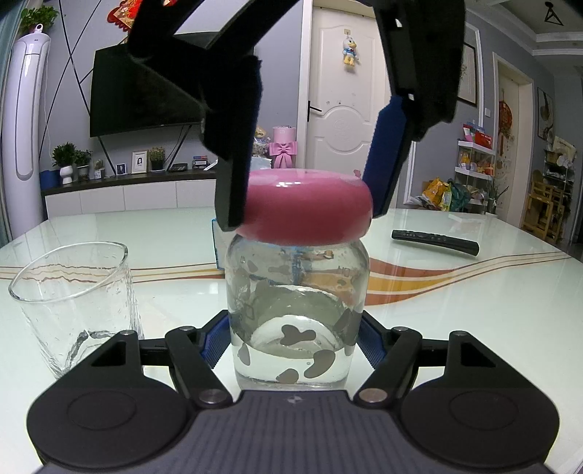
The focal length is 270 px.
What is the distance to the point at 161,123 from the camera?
1.57 metres

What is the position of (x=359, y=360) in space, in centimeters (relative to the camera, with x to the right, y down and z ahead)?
(4.4, 7.1, 16.7)

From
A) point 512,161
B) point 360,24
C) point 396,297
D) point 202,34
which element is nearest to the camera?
point 396,297

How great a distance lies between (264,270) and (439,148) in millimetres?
3030

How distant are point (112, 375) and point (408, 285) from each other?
0.27 m

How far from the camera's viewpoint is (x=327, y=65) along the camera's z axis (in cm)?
199.1

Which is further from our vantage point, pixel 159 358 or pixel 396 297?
pixel 396 297

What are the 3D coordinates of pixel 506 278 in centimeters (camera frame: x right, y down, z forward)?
(28.9, 3.4, 28.3)

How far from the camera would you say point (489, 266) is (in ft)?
1.05

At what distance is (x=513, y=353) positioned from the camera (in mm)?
156

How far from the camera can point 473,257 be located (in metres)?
0.36

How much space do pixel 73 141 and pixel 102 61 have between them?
2.211 feet

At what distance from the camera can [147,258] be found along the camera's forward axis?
1.040ft

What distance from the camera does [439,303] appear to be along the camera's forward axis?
0.23 metres

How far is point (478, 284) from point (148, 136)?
209.8cm

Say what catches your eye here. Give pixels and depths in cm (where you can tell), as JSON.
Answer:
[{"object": "empty drinking glass", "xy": [74, 302]}, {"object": "black remote control", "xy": [435, 242], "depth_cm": 39.2}, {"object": "table", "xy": [473, 299], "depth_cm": 23.5}, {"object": "glass bottle", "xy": [297, 313]}, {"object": "pink cap", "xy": [305, 206], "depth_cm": 8.4}]

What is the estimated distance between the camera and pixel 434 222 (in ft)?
1.88

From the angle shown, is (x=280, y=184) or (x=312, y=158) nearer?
(x=280, y=184)
